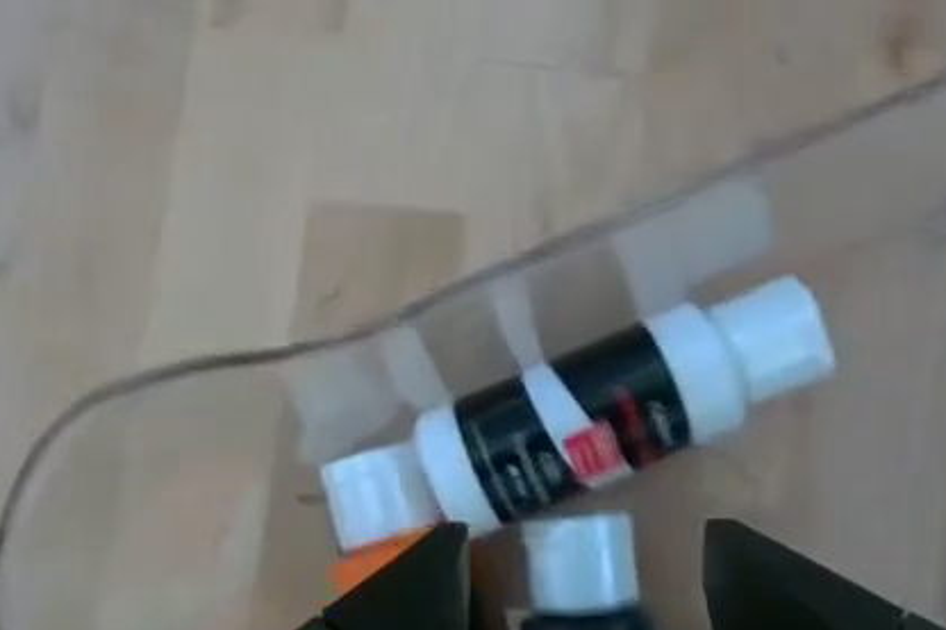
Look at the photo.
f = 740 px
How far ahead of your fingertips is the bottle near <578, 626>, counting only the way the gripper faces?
Approx. 3.8 centimeters
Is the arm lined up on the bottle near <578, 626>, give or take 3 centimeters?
No
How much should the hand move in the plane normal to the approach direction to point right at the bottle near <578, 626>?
Right by 0.4 centimeters and down by 4.2 centimeters
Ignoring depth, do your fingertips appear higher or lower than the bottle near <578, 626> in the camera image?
Higher
